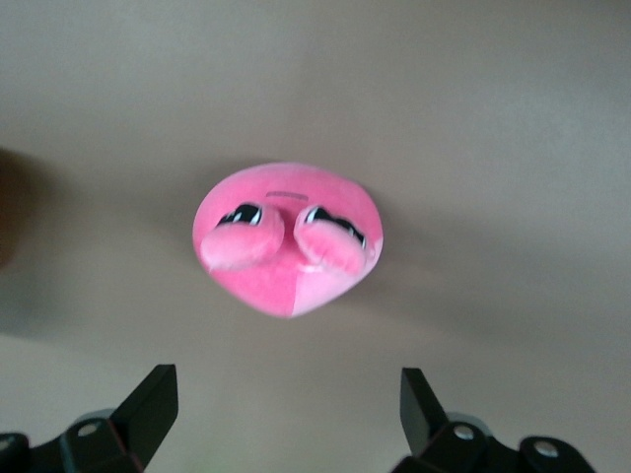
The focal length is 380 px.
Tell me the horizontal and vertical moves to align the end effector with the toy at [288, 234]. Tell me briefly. It needs 1.0 cm left and 4.9 cm up.
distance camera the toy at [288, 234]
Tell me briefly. About 28.0 cm from the camera.
